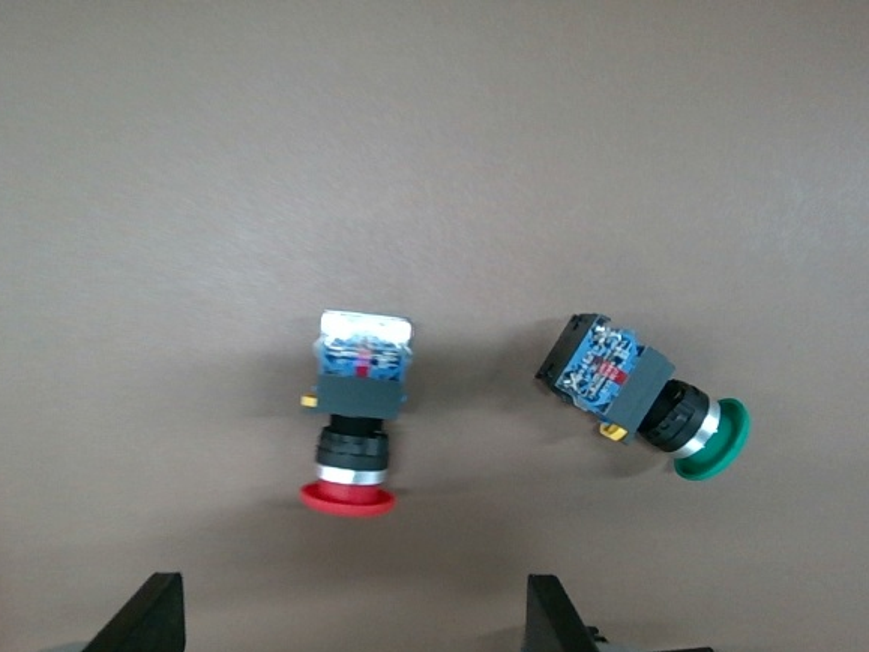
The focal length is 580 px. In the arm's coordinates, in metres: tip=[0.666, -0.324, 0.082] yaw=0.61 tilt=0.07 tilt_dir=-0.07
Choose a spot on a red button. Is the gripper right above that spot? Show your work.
Red button: at (354, 413)
Going straight down, the gripper lands at: (358, 510)
Error right in the picture ≈ 0.000 m
Error up in the picture ≈ 0.037 m
Picture right, in the arm's axes = (cos(yaw), sin(yaw)) = (cos(0.61), sin(0.61)) = (0.820, 0.573)
Picture up, in the arm's axes = (-sin(yaw), cos(yaw)) = (-0.573, 0.820)
Move = error right · picture right + error up · picture up = 0.000 · (0.820, 0.573) + 0.037 · (-0.573, 0.820) = (-0.021, 0.030) m
New position = tip + move = (0.666, -0.324) + (-0.021, 0.030) = (0.645, -0.294) m
Length of the move = √((-0.021)² + 0.030²) = 0.037 m
Lined up (within 0.02 m)? 0.037 ≥ 0.02, so no
